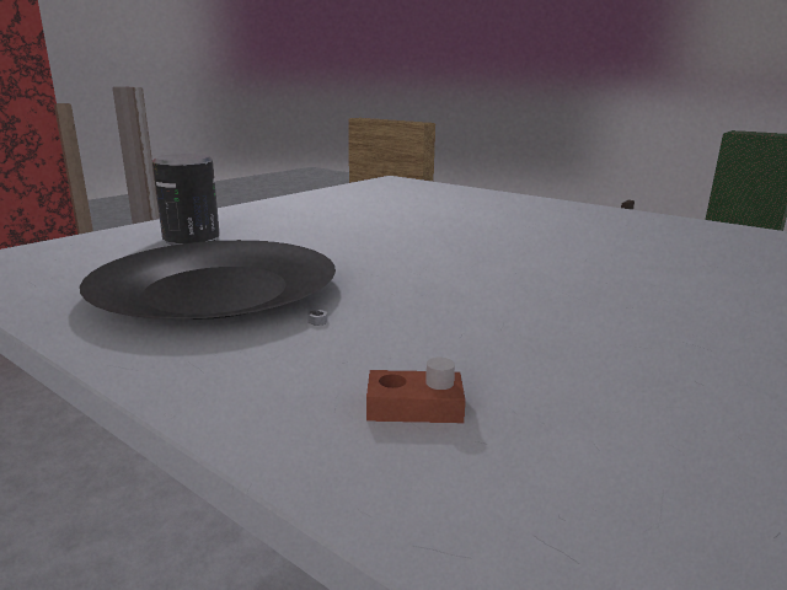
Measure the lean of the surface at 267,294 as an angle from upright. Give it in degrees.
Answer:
87
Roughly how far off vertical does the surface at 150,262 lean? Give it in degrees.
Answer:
70
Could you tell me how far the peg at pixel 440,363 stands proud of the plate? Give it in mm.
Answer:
15
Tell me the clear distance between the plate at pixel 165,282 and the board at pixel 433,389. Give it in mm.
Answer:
137
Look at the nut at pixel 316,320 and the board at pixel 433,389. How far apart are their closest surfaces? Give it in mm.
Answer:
126
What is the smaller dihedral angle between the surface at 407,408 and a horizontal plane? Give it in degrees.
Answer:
90
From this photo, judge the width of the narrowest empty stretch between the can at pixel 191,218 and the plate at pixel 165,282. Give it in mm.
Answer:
58
